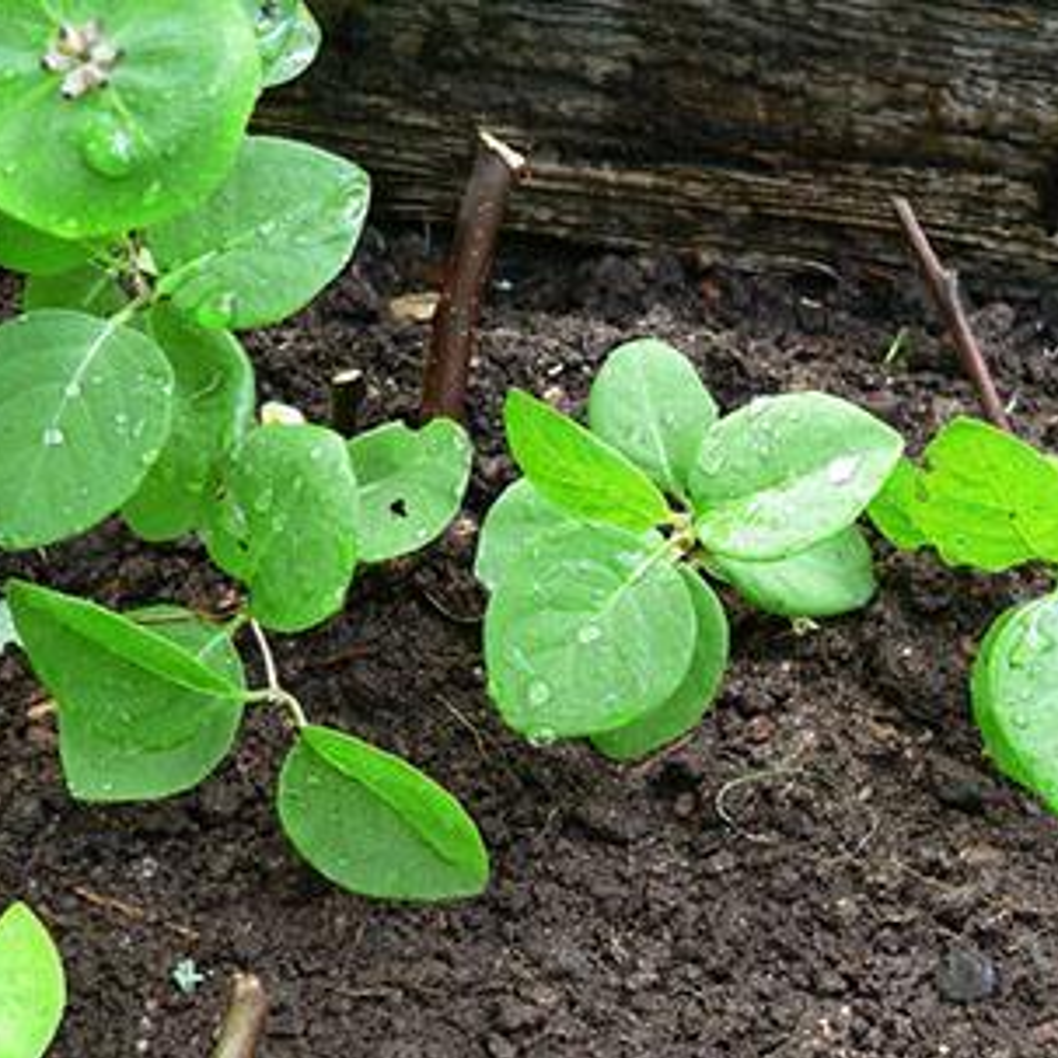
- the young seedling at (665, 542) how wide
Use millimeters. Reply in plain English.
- From the image, the width of the young seedling at (665, 542) is estimated at 101 mm.
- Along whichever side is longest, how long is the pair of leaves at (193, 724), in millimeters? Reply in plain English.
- Physically, the pair of leaves at (193, 724) is about 123 mm in length.
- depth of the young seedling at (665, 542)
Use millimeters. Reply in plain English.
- The camera sees the young seedling at (665, 542) at a depth of 722 mm.
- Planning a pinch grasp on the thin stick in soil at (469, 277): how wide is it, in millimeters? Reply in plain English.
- The thin stick in soil at (469, 277) is roughly 9 mm across.
